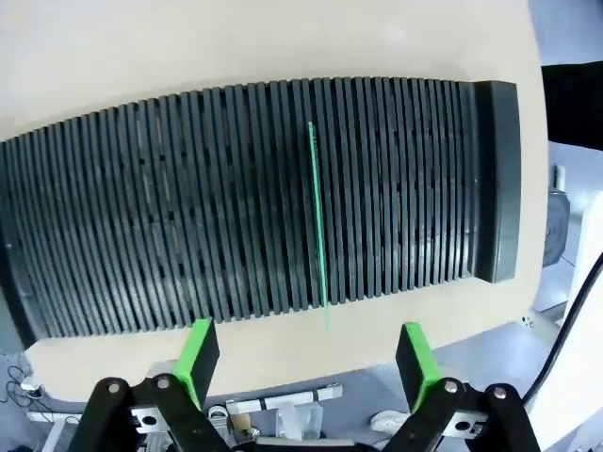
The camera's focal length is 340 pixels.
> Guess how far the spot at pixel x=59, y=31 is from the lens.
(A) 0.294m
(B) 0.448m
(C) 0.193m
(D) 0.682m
C
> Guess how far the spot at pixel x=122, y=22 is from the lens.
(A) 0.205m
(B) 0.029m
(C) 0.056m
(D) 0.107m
A
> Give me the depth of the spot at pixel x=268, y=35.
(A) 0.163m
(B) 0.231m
B
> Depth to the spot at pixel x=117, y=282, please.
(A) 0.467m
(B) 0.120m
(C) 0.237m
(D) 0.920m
C
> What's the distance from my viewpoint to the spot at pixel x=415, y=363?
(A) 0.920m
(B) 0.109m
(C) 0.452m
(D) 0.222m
B
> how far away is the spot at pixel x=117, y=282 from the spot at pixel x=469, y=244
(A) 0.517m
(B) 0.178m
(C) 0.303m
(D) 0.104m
C
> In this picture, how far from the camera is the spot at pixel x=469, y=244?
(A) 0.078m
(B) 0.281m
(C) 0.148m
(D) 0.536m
B
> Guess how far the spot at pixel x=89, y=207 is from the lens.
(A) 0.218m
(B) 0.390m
A
